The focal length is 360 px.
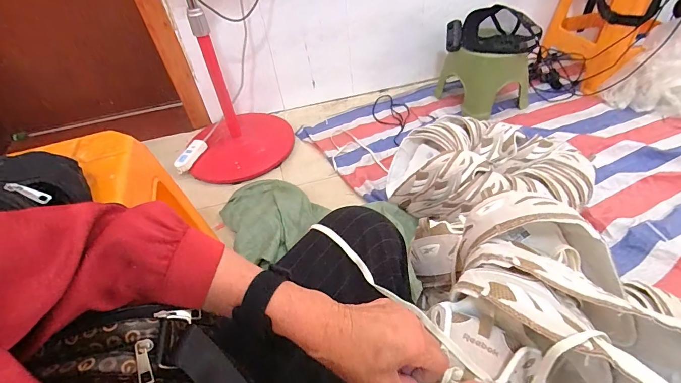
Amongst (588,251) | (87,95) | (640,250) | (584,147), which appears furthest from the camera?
(87,95)

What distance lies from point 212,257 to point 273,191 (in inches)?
34.33

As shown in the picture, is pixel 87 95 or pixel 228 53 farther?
pixel 87 95

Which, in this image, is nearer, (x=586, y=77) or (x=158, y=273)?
(x=158, y=273)

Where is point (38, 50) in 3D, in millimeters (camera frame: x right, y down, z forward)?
(-1295, -605, 1530)

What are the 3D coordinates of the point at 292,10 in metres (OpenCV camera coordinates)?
(-0.178, -0.674, 1.329)

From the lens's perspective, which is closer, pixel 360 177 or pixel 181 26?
pixel 360 177

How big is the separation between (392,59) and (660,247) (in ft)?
3.855

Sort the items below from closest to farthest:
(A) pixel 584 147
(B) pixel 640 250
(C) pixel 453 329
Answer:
1. (C) pixel 453 329
2. (B) pixel 640 250
3. (A) pixel 584 147

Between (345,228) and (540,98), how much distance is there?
131.2 centimetres

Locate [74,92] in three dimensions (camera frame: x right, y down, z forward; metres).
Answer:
(-1.281, -0.477, 1.718)

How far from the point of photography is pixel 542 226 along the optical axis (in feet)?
1.602

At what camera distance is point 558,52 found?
1509mm

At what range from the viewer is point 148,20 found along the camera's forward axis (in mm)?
1412

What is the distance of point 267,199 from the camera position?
3.742ft

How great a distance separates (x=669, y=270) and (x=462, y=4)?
122.0 cm

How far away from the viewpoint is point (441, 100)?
145.9 cm

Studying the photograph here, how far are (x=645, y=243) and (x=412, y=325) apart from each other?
0.885 meters

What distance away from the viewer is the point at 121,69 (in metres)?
1.656

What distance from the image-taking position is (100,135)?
0.607 m

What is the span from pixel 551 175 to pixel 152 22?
1.504 meters

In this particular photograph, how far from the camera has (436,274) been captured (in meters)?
0.546

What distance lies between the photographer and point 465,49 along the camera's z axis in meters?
1.289
